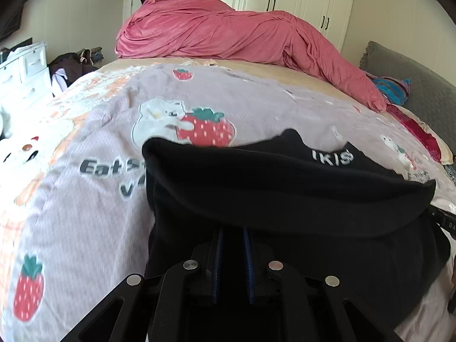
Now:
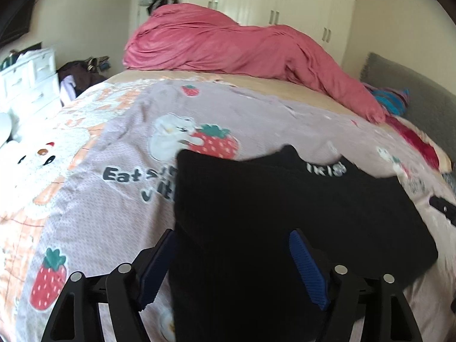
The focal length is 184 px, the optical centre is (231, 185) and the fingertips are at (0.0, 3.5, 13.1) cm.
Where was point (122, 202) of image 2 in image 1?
[99, 199]
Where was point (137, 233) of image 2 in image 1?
[114, 236]
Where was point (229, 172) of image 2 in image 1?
[215, 161]
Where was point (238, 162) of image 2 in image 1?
[229, 149]
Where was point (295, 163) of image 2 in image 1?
[298, 150]
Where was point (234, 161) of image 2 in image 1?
[224, 148]
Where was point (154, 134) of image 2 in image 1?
[140, 120]
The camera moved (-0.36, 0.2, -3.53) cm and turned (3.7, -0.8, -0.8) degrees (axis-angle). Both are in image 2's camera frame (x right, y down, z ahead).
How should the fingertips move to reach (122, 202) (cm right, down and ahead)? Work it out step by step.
In image 1: (99, 199)
Lens distortion: too large to triangulate
Depth ≈ 18.0 cm
Right of the camera ≈ -12.3 cm
Down from the camera ≈ 1.9 cm
From the fingertips = (right, down, depth) − fingertips = (-12.3, 1.9, 18.0) − (0.0, 3.5, 13.1) = (-12.3, -1.6, 4.9) cm
Between the fingers? no
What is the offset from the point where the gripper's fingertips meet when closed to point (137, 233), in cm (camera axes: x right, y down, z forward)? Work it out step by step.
In image 1: (114, 236)
Lens distortion: too large to triangulate
Depth ≈ 15.9 cm
Right of the camera ≈ -9.2 cm
Down from the camera ≈ 4.6 cm
From the fingertips = (right, down, depth) − fingertips = (-9.2, 4.6, 15.9) − (0.0, 3.5, 13.1) = (-9.2, 1.1, 2.8) cm
Between the fingers? no
